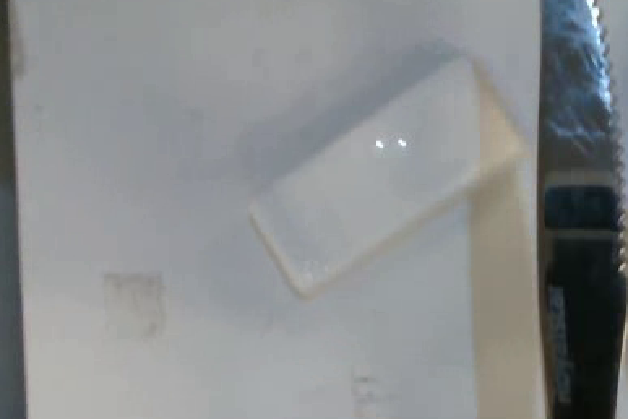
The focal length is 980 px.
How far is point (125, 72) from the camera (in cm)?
29.7
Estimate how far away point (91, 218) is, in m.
0.301
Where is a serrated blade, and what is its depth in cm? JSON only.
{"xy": [581, 156], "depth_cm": 16.2}
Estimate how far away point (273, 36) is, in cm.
28.8
